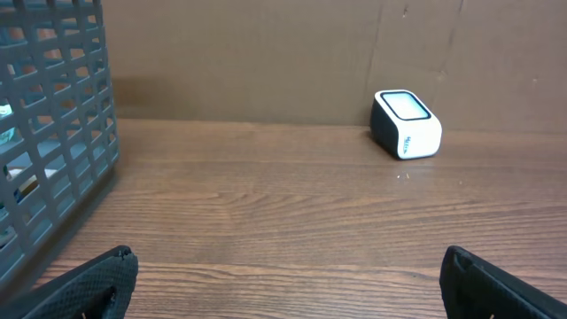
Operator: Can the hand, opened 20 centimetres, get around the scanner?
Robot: Yes.
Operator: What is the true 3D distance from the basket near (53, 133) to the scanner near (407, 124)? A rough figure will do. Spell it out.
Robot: Forty-eight centimetres.
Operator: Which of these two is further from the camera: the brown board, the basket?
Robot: The brown board.
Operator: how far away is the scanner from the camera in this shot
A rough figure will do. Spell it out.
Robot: Forty-eight centimetres.
